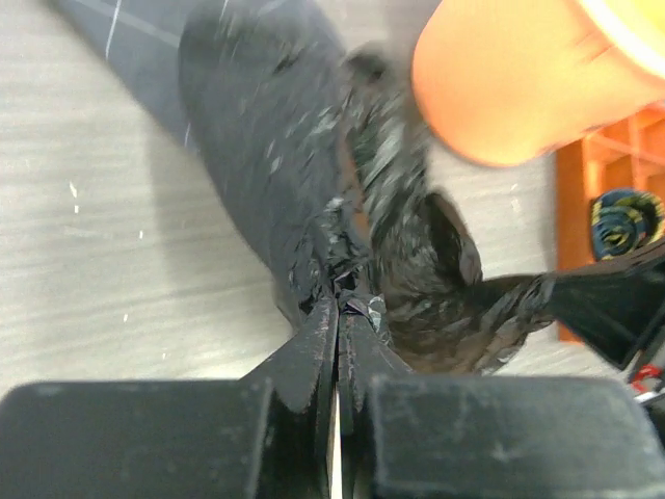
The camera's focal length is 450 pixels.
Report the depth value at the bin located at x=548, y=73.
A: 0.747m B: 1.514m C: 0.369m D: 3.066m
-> C: 0.369m
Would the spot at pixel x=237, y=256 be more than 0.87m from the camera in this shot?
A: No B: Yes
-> A: No
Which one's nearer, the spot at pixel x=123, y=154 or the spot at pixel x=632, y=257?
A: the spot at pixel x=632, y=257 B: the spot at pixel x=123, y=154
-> A: the spot at pixel x=632, y=257
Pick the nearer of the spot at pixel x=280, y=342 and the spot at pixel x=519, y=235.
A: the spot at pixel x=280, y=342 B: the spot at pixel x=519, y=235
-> A: the spot at pixel x=280, y=342
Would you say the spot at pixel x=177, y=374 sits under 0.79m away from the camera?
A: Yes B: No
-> A: Yes
